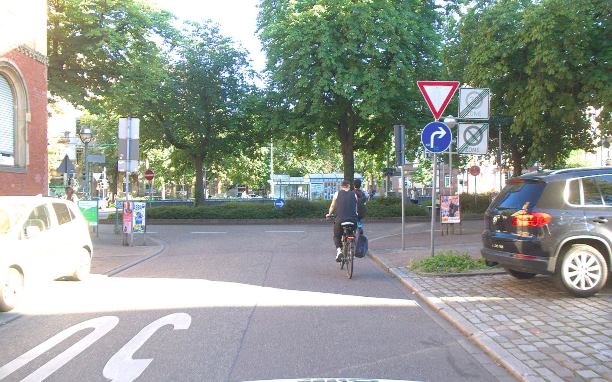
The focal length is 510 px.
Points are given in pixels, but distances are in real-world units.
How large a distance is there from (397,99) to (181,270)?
738 inches

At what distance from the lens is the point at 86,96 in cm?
2221

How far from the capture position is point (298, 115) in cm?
2797

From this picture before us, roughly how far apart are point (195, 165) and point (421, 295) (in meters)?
27.8

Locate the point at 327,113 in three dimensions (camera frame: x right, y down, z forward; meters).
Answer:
(0.90, -3.90, 28.39)

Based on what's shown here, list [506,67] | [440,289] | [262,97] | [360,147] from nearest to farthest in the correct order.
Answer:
1. [440,289]
2. [506,67]
3. [262,97]
4. [360,147]

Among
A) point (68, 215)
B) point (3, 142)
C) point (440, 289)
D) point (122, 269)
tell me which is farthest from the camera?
point (3, 142)

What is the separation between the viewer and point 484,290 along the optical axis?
747cm

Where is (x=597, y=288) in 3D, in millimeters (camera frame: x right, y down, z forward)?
(3785, 1269, 6803)

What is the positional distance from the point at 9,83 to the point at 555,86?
17255 millimetres

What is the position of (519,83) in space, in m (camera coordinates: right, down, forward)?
(7.73, -3.70, 19.07)

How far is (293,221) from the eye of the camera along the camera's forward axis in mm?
26173

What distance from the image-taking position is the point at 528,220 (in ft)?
23.1

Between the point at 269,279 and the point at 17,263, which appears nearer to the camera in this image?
the point at 17,263

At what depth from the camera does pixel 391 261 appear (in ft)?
36.3

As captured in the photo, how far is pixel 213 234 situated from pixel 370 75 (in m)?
10.0

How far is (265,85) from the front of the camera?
2693cm

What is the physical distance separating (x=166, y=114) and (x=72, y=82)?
7832 mm

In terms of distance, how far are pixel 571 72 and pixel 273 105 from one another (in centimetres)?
1343

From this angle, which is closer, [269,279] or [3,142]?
[269,279]

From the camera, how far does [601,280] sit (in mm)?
6808

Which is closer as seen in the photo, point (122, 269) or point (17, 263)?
point (17, 263)

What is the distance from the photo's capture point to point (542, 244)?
6865 mm
